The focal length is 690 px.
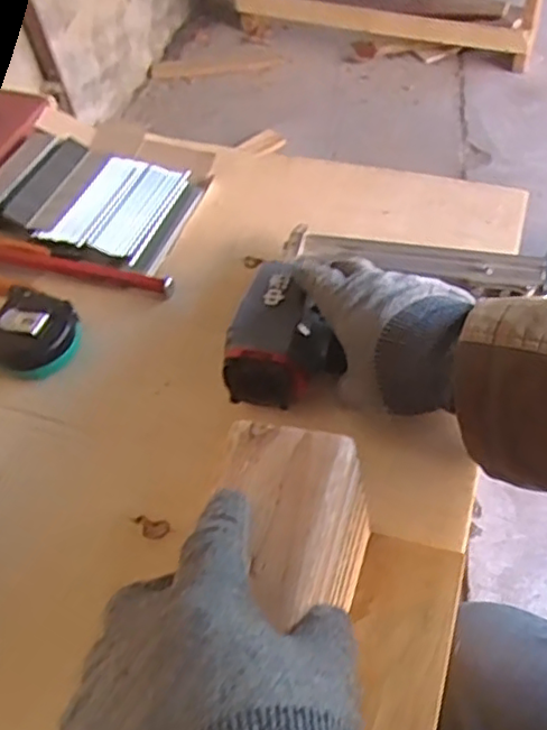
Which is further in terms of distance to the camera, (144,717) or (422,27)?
(422,27)

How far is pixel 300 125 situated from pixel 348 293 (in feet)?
4.307

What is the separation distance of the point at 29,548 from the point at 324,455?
23.1 centimetres

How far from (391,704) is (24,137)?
0.603 meters

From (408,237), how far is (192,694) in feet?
1.550

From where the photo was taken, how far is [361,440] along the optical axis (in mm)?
493

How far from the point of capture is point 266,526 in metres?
0.327

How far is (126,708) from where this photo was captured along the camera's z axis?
0.236 meters

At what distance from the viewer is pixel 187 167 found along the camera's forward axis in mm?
681

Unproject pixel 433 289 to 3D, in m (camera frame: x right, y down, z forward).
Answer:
(0.102, -0.047, 0.440)

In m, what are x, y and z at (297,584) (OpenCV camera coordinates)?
(0.011, 0.098, 0.305)

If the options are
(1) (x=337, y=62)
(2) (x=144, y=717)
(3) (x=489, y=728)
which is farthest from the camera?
(1) (x=337, y=62)

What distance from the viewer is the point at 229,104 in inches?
67.05

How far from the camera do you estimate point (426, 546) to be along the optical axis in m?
0.425

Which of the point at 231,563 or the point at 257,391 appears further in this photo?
the point at 257,391

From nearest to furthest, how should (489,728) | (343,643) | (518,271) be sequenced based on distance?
1. (343,643)
2. (489,728)
3. (518,271)

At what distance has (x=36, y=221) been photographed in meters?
0.634

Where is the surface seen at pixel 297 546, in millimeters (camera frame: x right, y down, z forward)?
(11, 84, 318)

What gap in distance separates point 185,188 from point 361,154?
39.02 inches

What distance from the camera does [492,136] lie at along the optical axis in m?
1.504

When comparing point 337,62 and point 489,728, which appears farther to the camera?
point 337,62

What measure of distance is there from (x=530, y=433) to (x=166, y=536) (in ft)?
0.800

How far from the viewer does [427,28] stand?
1.588 metres
